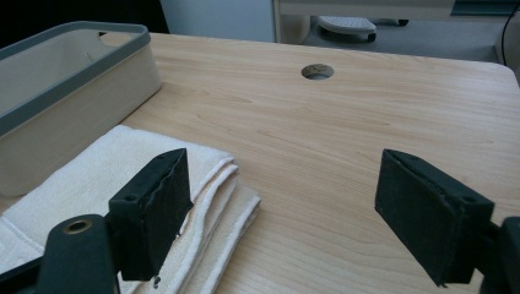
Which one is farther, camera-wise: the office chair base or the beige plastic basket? office chair base
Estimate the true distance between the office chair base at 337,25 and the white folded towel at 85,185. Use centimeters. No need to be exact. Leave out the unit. 184
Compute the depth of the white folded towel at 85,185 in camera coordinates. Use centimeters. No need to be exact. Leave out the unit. 21
